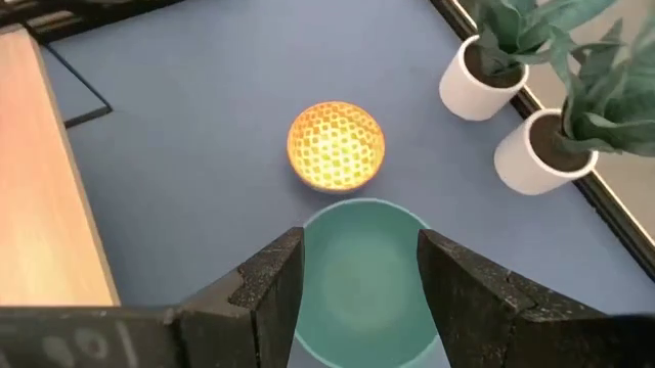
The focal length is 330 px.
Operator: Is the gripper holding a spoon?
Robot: No, there is no spoon.
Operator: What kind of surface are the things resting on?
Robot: They are on a flat, plain blue-grey surface.
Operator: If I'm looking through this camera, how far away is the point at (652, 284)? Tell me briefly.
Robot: Close to 428 millimeters.
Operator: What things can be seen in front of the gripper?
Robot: Two dishes, two potted plants and a wooden board or box.
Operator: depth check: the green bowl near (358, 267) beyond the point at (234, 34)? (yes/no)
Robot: No
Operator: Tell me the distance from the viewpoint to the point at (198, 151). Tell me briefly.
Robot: Maybe 452 millimeters.
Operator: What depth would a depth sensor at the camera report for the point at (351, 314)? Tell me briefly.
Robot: The camera is 338 millimeters from the point at (351, 314).
